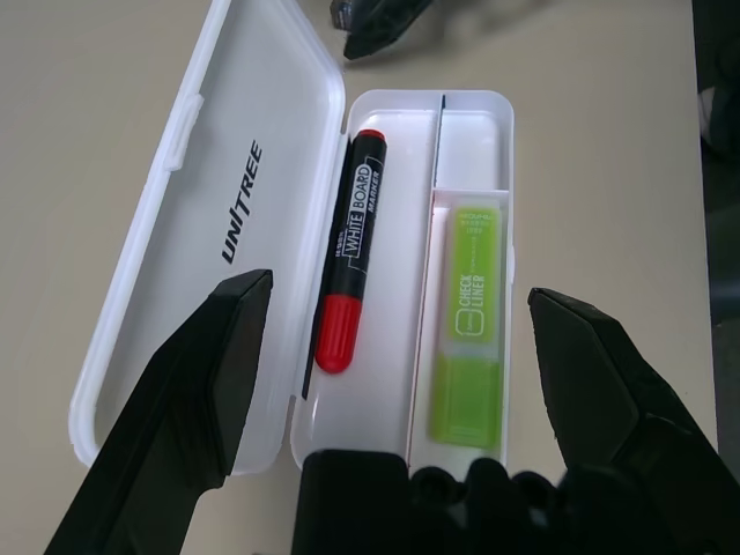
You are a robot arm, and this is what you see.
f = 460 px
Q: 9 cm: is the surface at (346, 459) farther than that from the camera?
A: No.
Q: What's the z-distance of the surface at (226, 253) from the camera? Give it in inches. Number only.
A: 6.9
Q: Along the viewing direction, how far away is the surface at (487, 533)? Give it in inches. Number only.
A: 2.2
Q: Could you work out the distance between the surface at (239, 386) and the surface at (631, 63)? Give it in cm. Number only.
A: 26.4
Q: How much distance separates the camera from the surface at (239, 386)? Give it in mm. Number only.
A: 97
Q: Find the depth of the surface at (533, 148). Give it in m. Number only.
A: 0.236
